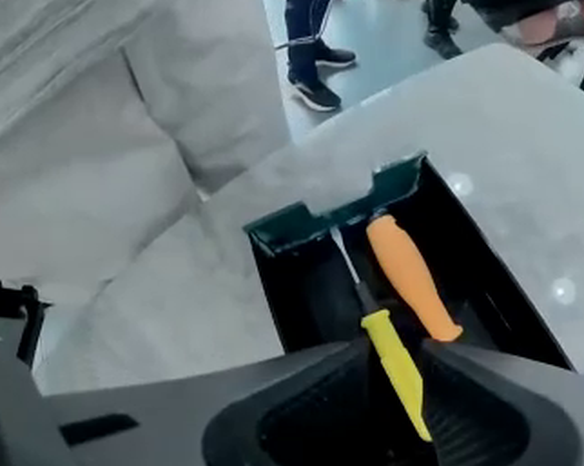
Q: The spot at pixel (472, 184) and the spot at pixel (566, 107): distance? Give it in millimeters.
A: My estimate is 204 millimeters.
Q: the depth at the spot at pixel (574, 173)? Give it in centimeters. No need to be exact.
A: 19 centimeters, roughly.
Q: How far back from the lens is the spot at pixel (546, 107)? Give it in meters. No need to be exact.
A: Depth: 0.21 meters.
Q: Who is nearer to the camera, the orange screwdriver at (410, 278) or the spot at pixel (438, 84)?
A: The orange screwdriver at (410, 278) is in front.
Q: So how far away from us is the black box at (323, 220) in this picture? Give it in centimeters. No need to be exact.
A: Somewhere near 20 centimeters.
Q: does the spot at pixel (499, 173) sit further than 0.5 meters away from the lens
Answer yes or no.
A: no
